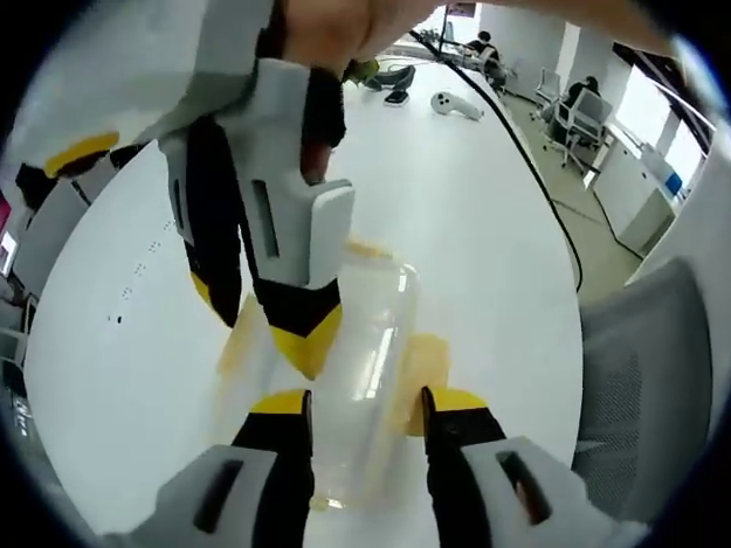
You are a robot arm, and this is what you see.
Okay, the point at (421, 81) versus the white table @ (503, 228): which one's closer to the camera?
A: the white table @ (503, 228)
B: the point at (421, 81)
A: the white table @ (503, 228)
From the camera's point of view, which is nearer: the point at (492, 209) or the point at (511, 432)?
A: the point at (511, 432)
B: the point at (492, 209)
A: the point at (511, 432)
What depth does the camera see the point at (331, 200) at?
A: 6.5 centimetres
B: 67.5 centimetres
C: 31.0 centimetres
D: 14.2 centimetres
A: 6.5 centimetres
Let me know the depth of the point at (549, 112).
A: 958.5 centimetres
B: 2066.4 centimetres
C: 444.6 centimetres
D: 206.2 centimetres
D: 206.2 centimetres
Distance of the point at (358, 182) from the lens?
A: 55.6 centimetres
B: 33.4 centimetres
B: 33.4 centimetres
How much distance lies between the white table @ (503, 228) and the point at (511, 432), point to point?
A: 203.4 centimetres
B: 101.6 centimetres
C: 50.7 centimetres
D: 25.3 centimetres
D: 25.3 centimetres
